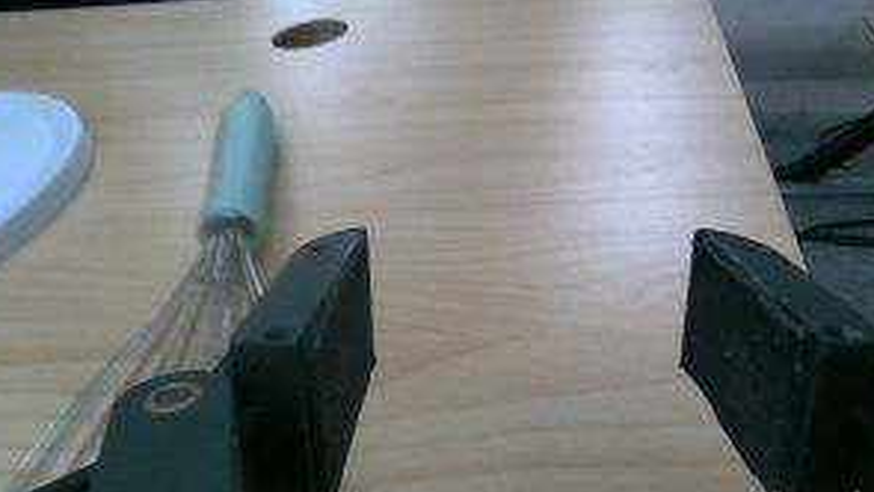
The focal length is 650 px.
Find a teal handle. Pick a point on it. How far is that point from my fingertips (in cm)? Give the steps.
Where the fingertips would meet: at (543, 295), depth: about 11.2 cm
Teal handle: at (244, 149), depth: about 25.6 cm
Ahead = object depth - fingertip depth = 25.6 - 11.2 = 14.4 cm
Right of the fingertips: about -10.8 cm
Down from the fingertips: about -4.9 cm
Straight-line distance = sqrt(ahead^2 + right^2 + down^2) = sqrt(14.4^2 + (-10.8)^2 + (-4.9)^2) = 18.7 cm
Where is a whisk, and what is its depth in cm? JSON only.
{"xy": [182, 336], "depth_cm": 21.2}
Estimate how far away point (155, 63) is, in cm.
40.4
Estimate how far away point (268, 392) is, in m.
0.072
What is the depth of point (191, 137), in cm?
32.1
